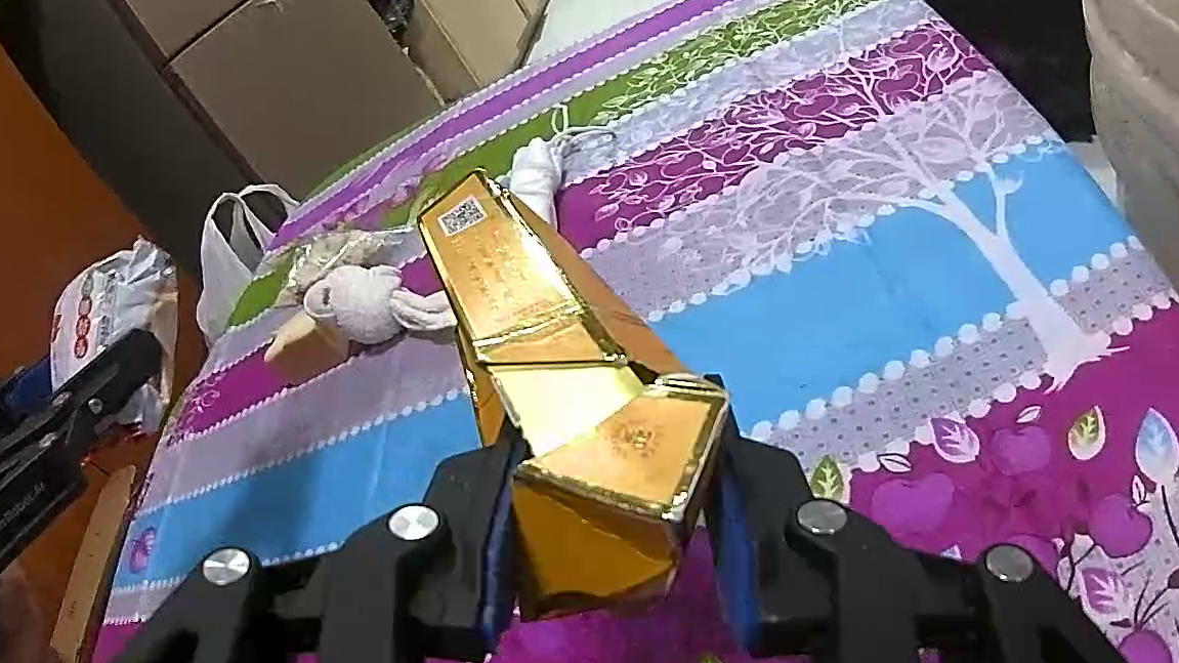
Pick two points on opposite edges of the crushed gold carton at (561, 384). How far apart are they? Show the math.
Physical size ≈ 3.9 cm
Edges: (475, 407), (672, 355)
Size in pixels = sqrt((672 - 475)^2 + (407 - 355)^2) = 204 px
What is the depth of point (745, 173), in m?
0.27
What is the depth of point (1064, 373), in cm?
14.0
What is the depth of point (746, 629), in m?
0.07
